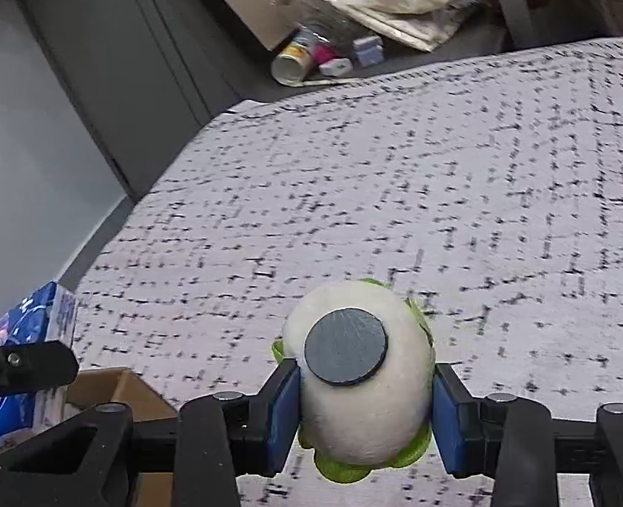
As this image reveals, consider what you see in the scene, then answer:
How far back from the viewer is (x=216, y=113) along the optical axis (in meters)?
1.366

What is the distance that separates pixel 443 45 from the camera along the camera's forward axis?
74.5 cm

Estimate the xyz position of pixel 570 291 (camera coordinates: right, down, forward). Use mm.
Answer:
(153, 23, 295)

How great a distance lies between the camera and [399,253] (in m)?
0.402

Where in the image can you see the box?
[120, 392]

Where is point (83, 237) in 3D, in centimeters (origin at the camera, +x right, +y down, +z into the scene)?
(-67.3, -4.4, 149.8)

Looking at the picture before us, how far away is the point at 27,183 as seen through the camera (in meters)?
1.352

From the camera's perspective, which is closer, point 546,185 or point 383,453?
point 383,453

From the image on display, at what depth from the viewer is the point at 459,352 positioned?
310 millimetres

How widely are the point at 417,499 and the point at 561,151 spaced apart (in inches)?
11.59

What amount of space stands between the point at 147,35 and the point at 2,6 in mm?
494

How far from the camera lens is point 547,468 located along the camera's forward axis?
0.221 ft

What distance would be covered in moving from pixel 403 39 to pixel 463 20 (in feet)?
0.374

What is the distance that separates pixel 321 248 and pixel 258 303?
0.070 m

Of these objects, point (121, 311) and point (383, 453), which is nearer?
point (383, 453)

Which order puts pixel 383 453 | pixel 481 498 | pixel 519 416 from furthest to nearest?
1. pixel 481 498
2. pixel 383 453
3. pixel 519 416

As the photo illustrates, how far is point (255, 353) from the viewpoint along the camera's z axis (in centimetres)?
39.5

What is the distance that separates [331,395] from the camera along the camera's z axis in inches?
4.77
